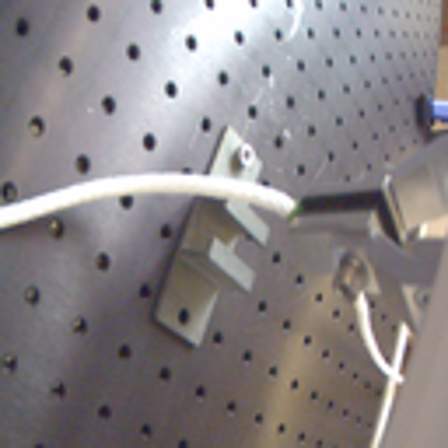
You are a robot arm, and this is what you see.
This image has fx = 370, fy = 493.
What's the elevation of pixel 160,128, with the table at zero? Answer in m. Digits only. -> 0.000
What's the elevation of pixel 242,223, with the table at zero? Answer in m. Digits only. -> 0.029
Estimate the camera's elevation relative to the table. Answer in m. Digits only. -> 0.165
